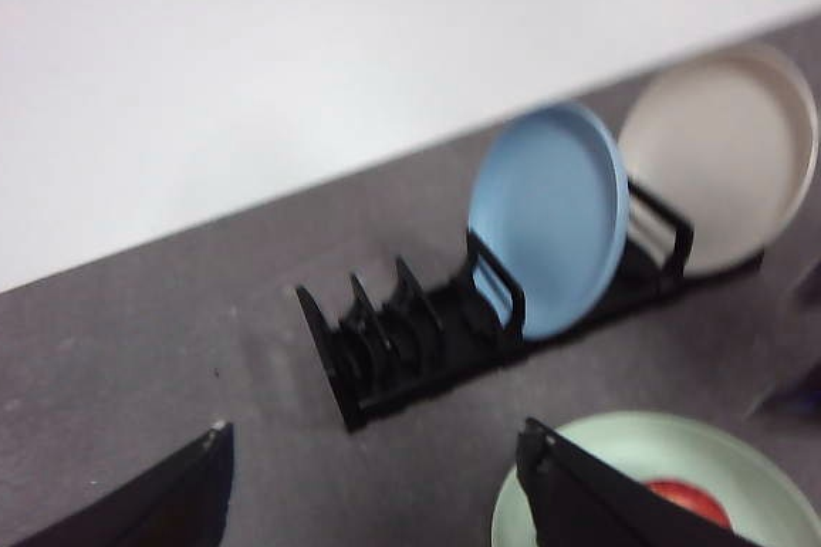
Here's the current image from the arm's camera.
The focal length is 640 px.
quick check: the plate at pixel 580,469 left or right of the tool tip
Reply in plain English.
I'm going with right.
